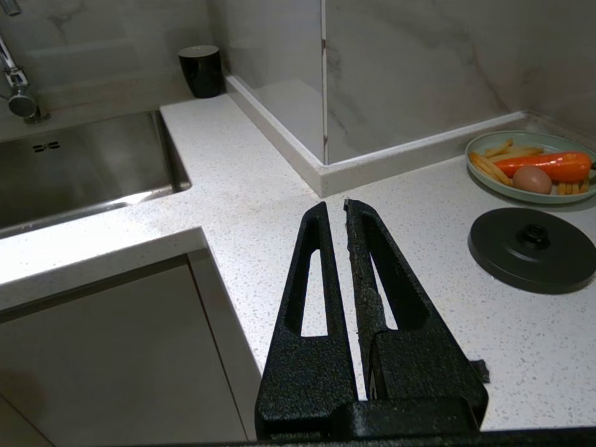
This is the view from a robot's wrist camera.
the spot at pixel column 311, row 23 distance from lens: 47.4cm
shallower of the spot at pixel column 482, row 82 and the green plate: the green plate
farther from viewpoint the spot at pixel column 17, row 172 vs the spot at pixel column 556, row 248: the spot at pixel column 17, row 172
